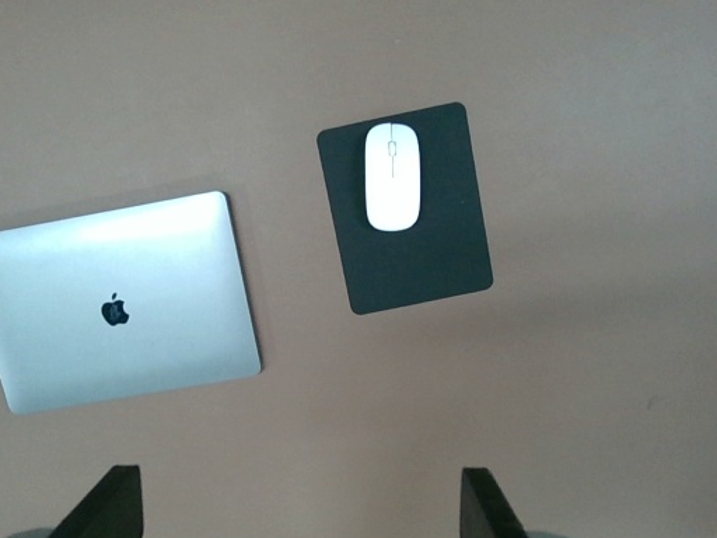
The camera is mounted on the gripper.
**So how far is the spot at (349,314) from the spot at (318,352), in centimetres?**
5.7 cm

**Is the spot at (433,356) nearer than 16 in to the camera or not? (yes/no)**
no

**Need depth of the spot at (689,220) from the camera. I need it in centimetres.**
62.4 cm

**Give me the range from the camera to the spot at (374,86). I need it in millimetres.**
591 mm

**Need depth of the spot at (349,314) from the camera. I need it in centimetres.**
62.2 cm

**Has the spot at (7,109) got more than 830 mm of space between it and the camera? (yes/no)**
no

